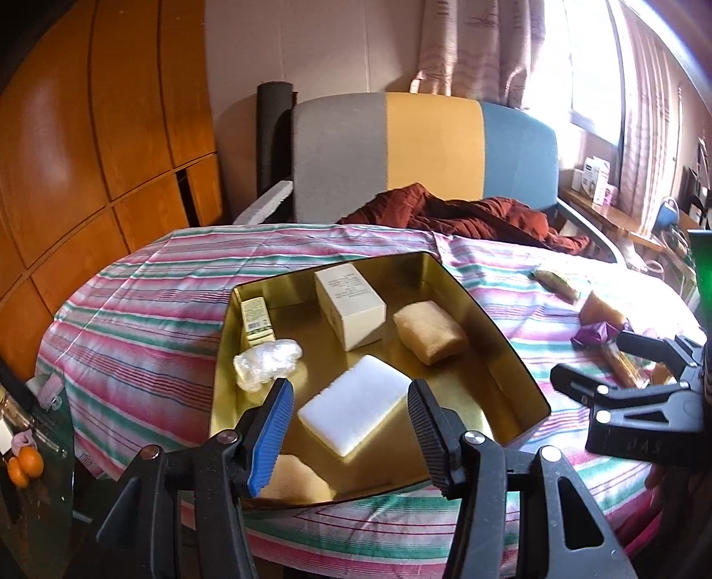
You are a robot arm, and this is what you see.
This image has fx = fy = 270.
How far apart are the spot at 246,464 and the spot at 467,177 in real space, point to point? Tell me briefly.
Around 110.7 centimeters, point to point.

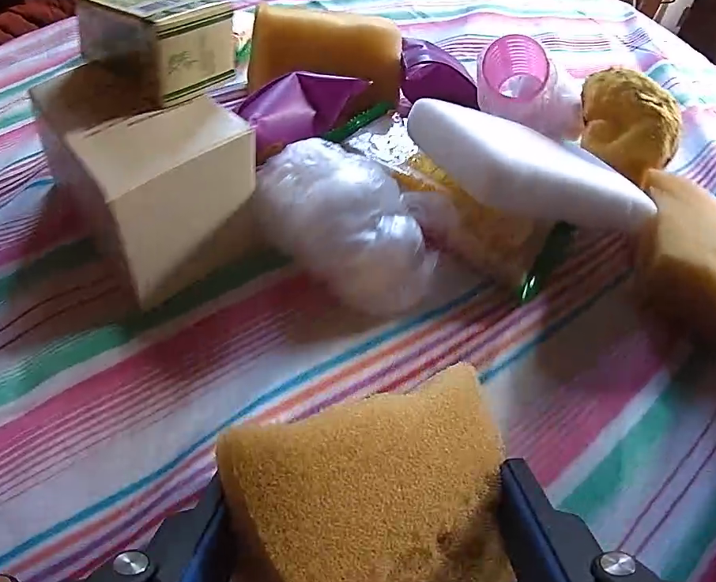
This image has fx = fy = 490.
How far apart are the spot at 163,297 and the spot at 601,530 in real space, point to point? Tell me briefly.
Around 16.3 centimeters, point to point.

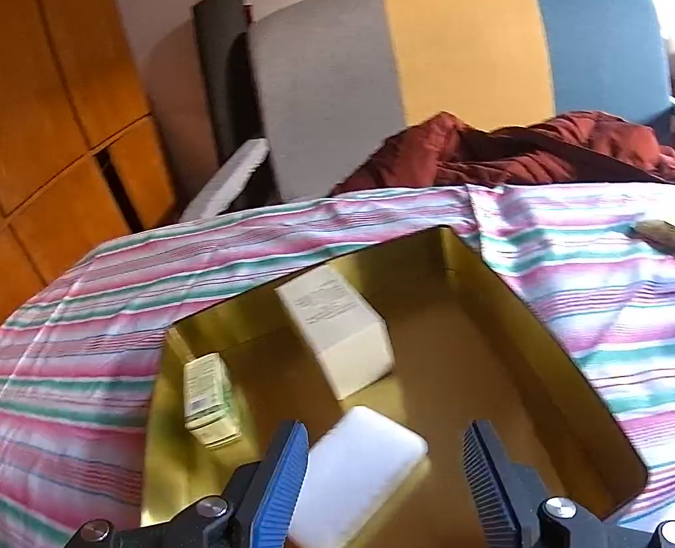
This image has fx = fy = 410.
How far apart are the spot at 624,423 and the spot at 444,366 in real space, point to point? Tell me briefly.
Around 14.2 centimeters, point to point.

